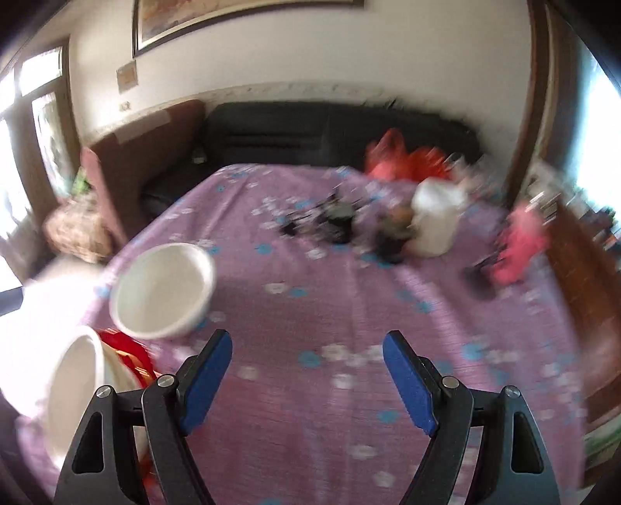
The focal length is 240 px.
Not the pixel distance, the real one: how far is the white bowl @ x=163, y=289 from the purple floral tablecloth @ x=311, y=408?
About 25.3 cm, straight-line.
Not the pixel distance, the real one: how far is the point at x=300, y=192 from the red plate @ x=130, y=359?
About 44.6 cm, straight-line.
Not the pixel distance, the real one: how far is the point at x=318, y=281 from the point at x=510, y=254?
About 31.4 cm, straight-line.
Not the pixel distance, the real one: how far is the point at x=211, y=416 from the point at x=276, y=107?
About 150.1 cm, straight-line.
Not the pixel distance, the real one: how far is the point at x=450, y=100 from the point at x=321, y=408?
About 174.3 cm, straight-line.
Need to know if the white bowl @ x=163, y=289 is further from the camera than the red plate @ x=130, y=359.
Yes
